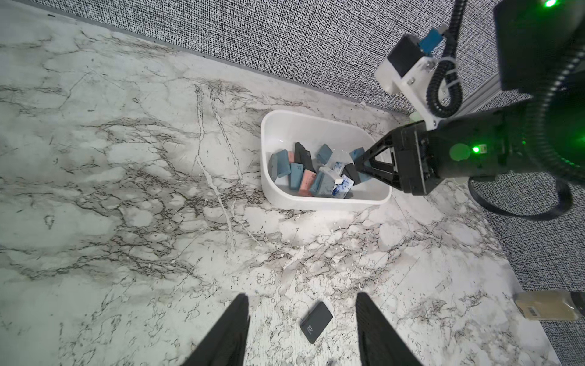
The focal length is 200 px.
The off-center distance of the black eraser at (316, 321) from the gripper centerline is 0.024 metres right.
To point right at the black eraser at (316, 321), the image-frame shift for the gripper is down.
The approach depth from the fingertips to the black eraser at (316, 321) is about 0.109 metres.
